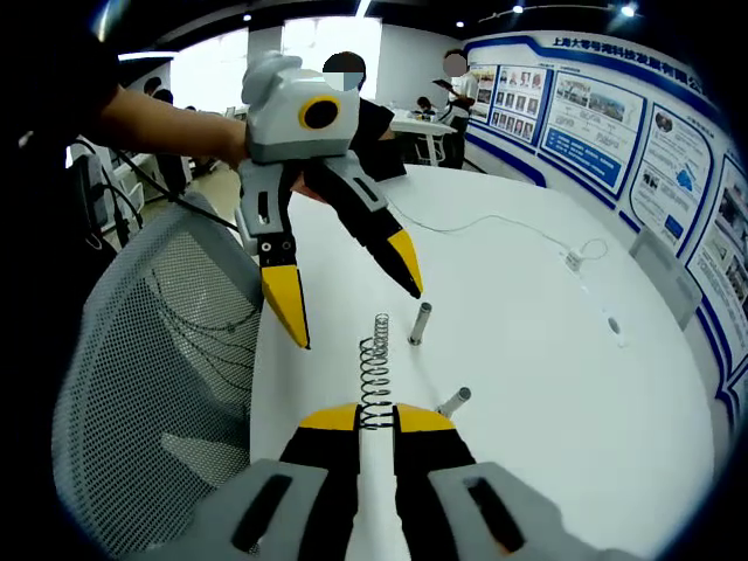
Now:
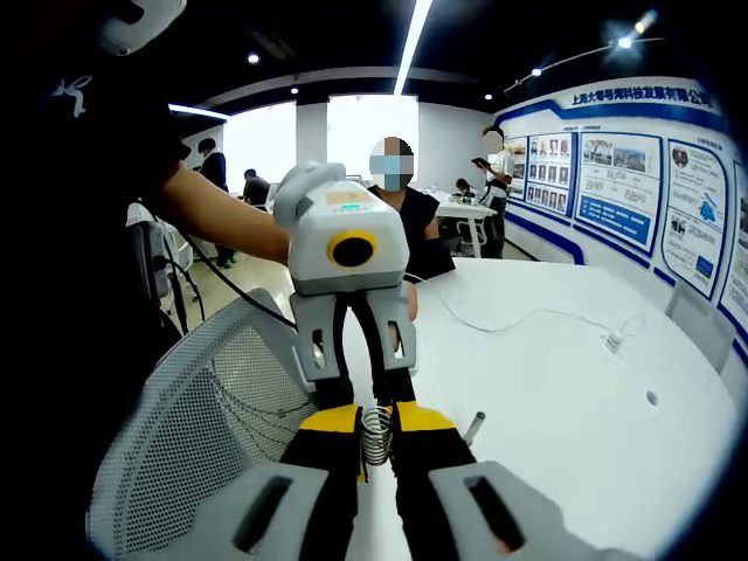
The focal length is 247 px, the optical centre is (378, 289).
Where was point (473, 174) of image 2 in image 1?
[436, 94]
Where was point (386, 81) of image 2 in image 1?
[348, 3]
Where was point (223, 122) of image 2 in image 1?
[170, 59]
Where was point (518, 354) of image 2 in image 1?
[469, 255]
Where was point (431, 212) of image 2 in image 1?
[386, 123]
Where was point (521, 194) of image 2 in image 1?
[485, 118]
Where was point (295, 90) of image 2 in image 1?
[247, 17]
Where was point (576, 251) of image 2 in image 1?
[539, 178]
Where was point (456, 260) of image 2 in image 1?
[408, 166]
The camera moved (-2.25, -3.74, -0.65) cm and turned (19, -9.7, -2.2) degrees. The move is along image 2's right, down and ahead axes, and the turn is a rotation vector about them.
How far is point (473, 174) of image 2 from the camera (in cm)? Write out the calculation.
In image 1: (436, 94)
Lens distortion: too large to triangulate
Depth by eye ≈ 409.1 cm
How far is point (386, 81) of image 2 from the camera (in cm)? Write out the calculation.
In image 1: (348, 3)
Lens distortion: too large to triangulate
Depth by eye ≈ 323.7 cm
